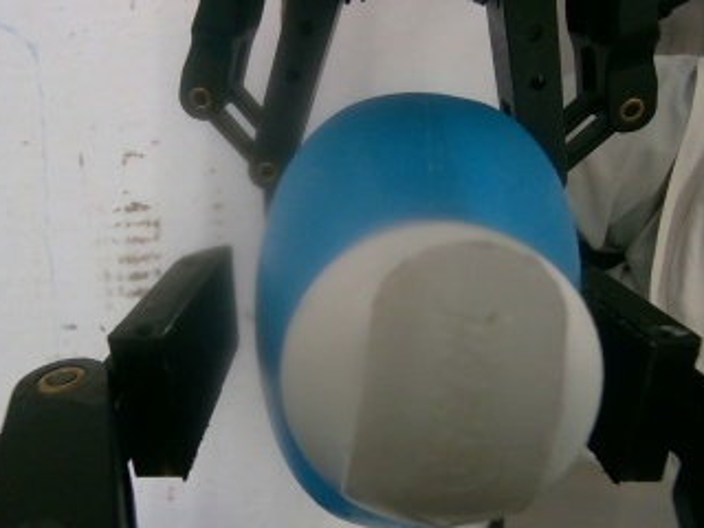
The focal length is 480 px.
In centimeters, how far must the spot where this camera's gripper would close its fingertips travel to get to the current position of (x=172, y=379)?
4.8

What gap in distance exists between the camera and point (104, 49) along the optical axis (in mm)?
296

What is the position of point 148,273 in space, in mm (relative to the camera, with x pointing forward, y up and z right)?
(311, -7, -135)

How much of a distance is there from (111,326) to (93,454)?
0.912 ft

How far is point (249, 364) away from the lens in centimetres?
31.7

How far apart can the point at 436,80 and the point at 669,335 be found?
243mm

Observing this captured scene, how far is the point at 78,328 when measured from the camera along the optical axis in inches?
12.44

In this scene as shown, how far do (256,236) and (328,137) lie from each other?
0.24m

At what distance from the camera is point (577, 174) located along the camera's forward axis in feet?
1.37

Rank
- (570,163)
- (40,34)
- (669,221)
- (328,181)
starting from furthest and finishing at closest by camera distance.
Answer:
(669,221) → (40,34) → (570,163) → (328,181)

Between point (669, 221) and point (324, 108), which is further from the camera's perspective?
point (669, 221)

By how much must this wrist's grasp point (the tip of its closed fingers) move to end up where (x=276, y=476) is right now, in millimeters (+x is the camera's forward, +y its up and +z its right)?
(212, -139, -57)

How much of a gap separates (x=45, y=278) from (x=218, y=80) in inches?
11.56

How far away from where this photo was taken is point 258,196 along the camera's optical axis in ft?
1.00

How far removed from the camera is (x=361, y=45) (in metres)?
0.29

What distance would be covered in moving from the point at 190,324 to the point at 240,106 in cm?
4.6

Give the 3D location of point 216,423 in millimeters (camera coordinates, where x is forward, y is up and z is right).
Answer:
(322, -109, -93)

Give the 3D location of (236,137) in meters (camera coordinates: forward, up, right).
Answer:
(0.096, 0.026, -0.023)

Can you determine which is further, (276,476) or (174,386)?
(276,476)

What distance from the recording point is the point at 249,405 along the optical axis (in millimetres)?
320

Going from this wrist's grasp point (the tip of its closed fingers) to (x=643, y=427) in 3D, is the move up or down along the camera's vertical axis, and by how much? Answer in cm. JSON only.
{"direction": "down", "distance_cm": 2.4}

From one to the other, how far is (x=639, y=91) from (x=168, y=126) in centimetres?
28.0

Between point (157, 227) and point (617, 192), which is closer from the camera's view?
point (157, 227)

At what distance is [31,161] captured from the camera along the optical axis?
0.30 meters

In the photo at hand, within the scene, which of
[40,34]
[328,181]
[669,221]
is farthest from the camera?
[669,221]

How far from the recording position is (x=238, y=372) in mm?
318

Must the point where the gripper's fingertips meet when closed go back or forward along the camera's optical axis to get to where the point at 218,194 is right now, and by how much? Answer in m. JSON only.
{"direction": "forward", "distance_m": 0.191}
